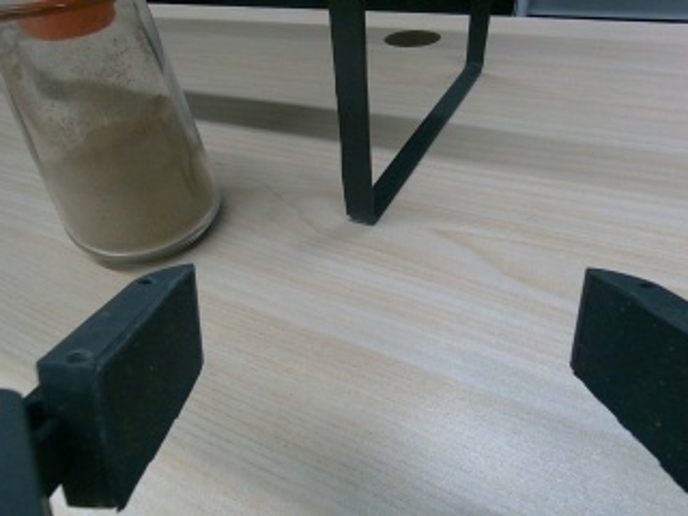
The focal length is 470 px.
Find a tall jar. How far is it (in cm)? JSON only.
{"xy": [80, 65], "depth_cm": 12.0}
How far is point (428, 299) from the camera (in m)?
0.136
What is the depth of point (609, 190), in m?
0.171
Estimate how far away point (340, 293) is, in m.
0.140
